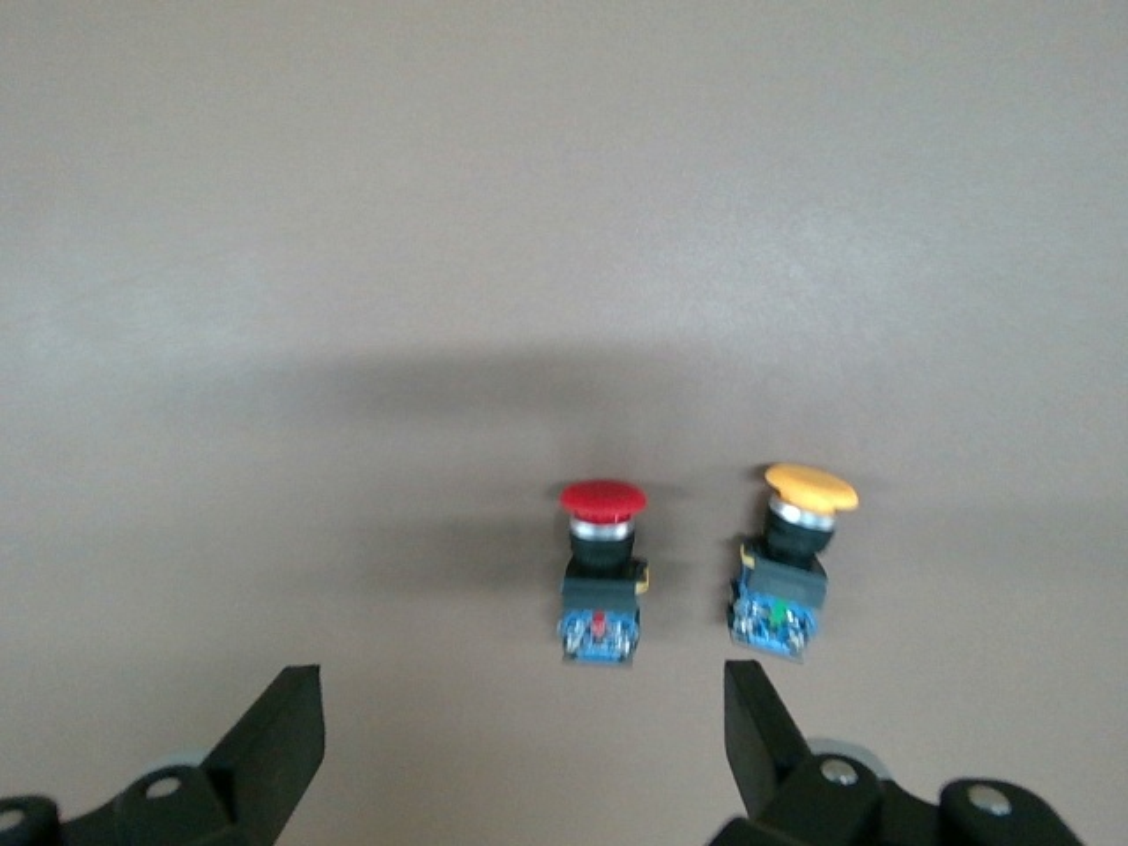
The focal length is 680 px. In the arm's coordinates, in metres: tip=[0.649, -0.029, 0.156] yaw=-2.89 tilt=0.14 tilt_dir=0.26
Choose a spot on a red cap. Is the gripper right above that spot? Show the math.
Red cap: at (601, 501)
Where the gripper would land: (583, 527)
Gap right in the picture ≈ 0.008 m
Gap up in the picture ≈ 0.011 m
Picture right, in the arm's axes = (cos(yaw), sin(yaw)) = (cos(-2.89), sin(-2.89)) = (-0.969, -0.249)
Picture up, in the arm's axes = (-sin(yaw), cos(yaw)) = (0.249, -0.969)
Move = gap right · picture right + gap up · picture up = 0.008 · (-0.969, -0.249) + 0.011 · (0.249, -0.969) = (-0.005, -0.013) m
Goal = tip + move = (0.649, -0.029) + (-0.005, -0.013) = (0.644, -0.042) m
Distance to move = √((-0.005)² + (-0.013)²) = 0.014 m
Lined up (within 0.02 m)? 0.014 < 0.02, so yes
